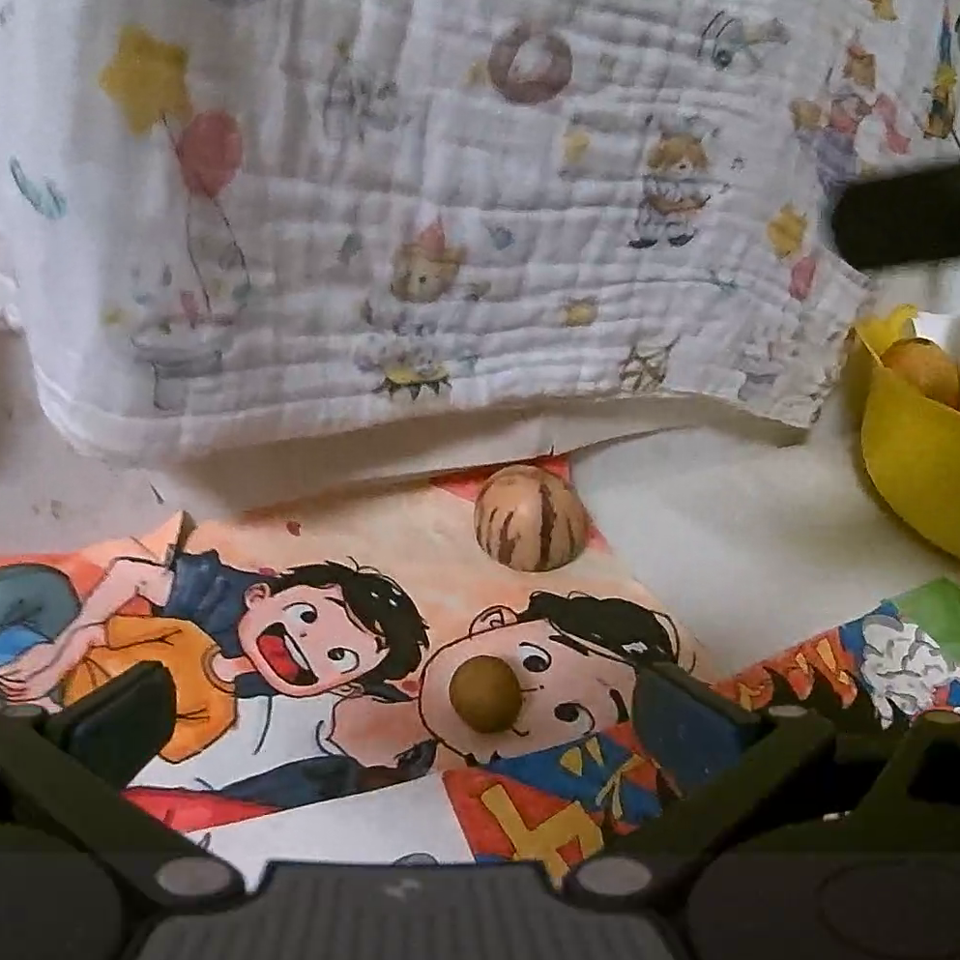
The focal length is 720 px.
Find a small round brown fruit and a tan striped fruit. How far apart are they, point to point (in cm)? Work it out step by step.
Small round brown fruit: pixel (485, 692), depth ≈ 25.5 cm
Tan striped fruit: pixel (531, 518), depth ≈ 31.5 cm
Gap in the image plane ≈ 6.7 cm
Depth gap = 31.5 - 25.5 = 6.0 cm
Straight-line distance = √(gap in the image plane² + depth gap²) = √(6.7² + 6.0²) = 9.0 cm
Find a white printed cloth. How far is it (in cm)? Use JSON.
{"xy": [350, 163], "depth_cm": 22.7}
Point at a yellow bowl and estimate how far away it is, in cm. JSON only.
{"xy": [959, 492], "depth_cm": 30.9}
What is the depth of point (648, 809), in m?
0.232
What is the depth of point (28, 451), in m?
0.282
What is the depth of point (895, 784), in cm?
6.5
